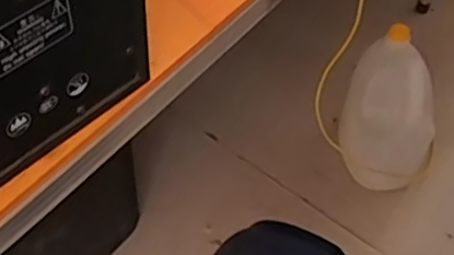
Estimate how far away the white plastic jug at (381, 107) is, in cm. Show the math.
Edge pixels: (391, 25), (391, 191)
True size ≈ 24.8 cm
Size in the image = 191 − 25 = 166 px
Focal length ≈ 660 px
Distance from the camera = focal length × true size / size in the image = 660 × 24.8 / 166 = 98.6 cm
